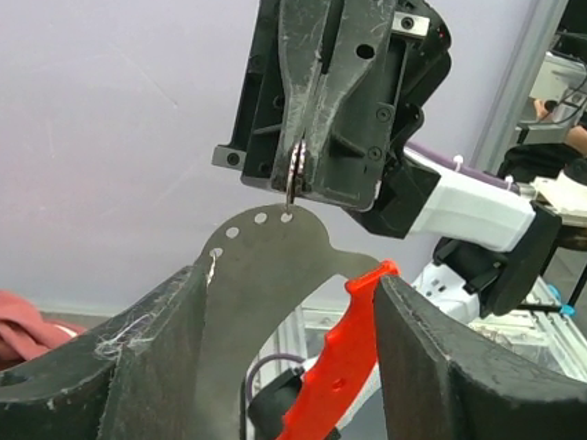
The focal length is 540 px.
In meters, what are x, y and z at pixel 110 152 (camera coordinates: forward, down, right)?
(0.712, -0.089, -0.240)

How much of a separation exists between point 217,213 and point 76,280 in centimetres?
24.2

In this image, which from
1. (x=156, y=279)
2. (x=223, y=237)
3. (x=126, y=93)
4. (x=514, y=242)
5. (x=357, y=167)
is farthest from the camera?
(x=156, y=279)

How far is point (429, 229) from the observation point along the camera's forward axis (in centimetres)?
42.3

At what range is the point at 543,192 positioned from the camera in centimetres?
135.5

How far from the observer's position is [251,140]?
0.241 meters

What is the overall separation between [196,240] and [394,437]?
69.7cm

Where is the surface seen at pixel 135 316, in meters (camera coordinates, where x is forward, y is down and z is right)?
(0.107, 0.019, -0.031)

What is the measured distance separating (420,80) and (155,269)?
582 millimetres

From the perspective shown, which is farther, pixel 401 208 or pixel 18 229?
pixel 18 229

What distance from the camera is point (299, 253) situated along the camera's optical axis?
0.566 ft

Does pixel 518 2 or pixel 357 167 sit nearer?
pixel 357 167

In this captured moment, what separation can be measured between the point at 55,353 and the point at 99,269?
0.760 m

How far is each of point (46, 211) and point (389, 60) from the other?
2.070 feet

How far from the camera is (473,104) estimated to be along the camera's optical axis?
2.364ft

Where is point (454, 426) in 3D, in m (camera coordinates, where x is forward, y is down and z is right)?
(0.074, 0.028, 0.022)

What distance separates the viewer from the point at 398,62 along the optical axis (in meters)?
0.256

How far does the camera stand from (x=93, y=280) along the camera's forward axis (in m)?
0.814

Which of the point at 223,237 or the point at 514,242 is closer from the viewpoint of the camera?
the point at 223,237

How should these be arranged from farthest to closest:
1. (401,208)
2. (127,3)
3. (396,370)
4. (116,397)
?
(127,3)
(401,208)
(396,370)
(116,397)

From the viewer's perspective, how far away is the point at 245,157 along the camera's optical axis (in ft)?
0.789

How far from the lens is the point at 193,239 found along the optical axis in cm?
79.3

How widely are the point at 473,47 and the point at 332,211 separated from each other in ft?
0.951
